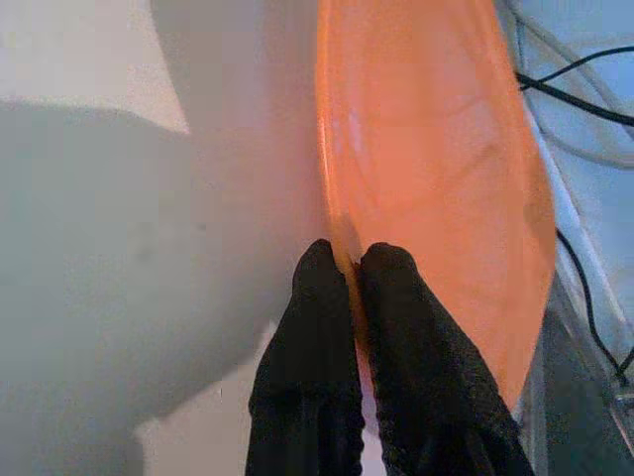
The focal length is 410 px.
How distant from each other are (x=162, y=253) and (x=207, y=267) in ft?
0.04

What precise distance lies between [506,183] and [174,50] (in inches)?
6.78

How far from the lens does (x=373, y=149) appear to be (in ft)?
0.43

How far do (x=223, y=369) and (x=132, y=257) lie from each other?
0.03 metres

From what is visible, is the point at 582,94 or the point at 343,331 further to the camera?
the point at 582,94

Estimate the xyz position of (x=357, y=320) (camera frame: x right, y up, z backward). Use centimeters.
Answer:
(0.8, -1.6, -8.3)

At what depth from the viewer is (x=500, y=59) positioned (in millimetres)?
199

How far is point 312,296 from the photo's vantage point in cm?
7.2

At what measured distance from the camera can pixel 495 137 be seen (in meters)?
0.20

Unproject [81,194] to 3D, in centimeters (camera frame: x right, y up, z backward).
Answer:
(-5.1, 1.1, -8.6)

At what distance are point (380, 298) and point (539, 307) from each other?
171 millimetres

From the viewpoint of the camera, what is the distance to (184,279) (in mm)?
96

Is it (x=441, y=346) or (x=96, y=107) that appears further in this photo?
(x=96, y=107)

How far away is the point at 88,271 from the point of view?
83 mm

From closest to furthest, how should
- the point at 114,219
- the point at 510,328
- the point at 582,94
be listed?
the point at 114,219, the point at 510,328, the point at 582,94

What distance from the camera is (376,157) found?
13.4cm

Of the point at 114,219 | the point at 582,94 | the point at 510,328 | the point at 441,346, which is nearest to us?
the point at 441,346

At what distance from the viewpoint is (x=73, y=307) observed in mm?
80

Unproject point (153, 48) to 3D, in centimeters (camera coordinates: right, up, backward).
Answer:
(-4.5, 5.3, -10.7)

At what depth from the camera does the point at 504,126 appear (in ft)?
0.67

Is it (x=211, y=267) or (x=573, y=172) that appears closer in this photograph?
(x=211, y=267)

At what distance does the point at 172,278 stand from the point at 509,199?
0.598 ft
